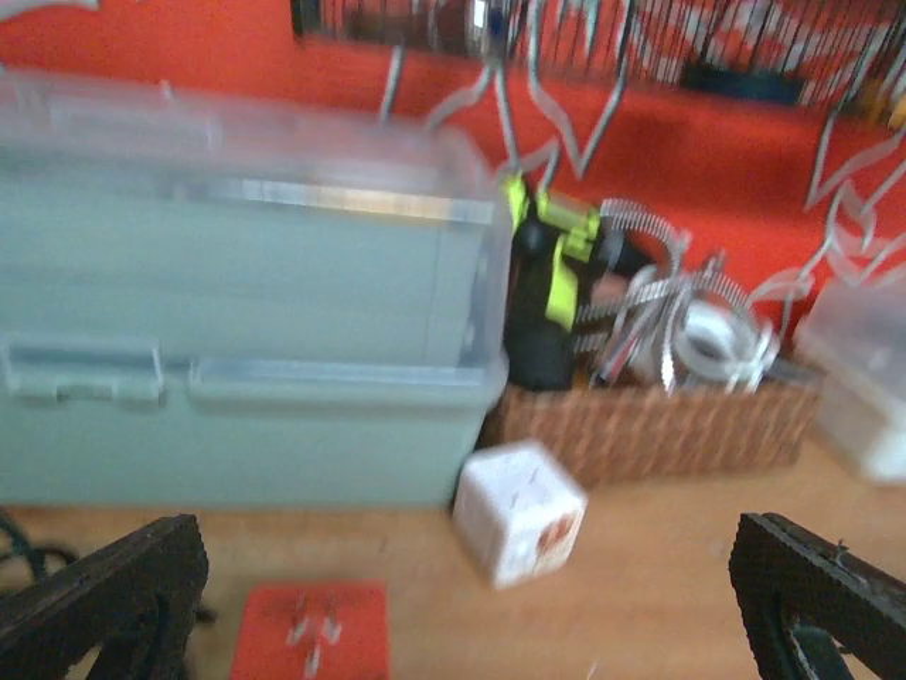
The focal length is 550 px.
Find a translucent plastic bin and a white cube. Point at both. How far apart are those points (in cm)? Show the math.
Translucent plastic bin: at (854, 332), depth ≈ 48.2 cm
White cube: at (520, 506), depth ≈ 30.6 cm
Gap in the image plane ≈ 33.0 cm
Depth gap = 48.2 - 30.6 = 17.6 cm
Distance = √(gap in the image plane² + depth gap²) = √(33.0² + 17.6²) = 37.4 cm
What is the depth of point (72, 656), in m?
0.066
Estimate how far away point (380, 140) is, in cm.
34.6
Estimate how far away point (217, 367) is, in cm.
28.1
